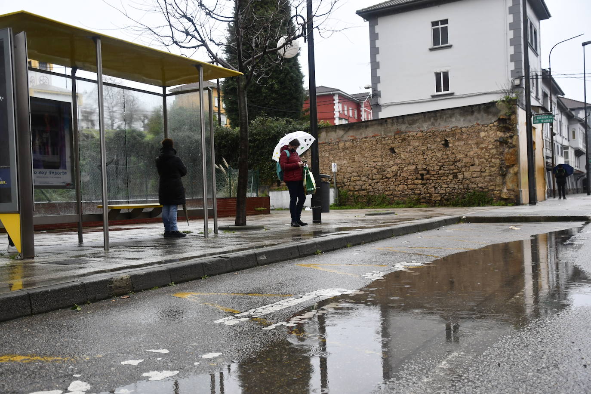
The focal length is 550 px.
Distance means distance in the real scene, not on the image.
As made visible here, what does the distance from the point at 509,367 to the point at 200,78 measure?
26.6ft

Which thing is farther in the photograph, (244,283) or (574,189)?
(574,189)

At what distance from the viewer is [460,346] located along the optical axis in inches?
130

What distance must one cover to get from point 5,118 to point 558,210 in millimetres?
14025

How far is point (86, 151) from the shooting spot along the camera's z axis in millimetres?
10047

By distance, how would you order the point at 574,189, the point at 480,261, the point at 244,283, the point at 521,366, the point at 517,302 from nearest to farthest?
the point at 521,366
the point at 517,302
the point at 244,283
the point at 480,261
the point at 574,189

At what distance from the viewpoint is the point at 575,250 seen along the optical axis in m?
7.59

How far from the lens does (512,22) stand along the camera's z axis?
94.7ft

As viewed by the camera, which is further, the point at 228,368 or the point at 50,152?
the point at 50,152

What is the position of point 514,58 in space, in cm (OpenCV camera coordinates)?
(1138, -718, 2870)

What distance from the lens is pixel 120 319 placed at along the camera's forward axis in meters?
4.28

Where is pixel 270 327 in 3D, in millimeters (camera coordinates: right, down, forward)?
(-176, 918, 3875)

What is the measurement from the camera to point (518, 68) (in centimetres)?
2866

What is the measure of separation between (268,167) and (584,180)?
5485 centimetres

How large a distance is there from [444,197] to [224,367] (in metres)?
20.8

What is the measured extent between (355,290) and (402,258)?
2340 millimetres

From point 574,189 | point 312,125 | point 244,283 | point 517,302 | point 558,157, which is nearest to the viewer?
point 517,302

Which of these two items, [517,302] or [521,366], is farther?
[517,302]

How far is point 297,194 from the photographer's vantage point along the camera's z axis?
1167 cm

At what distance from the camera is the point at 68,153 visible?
9.04 metres

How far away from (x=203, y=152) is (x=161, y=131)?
2042mm

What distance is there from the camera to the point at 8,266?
6211 mm

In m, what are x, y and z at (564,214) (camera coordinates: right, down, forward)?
(6.65, 0.44, 13.69)
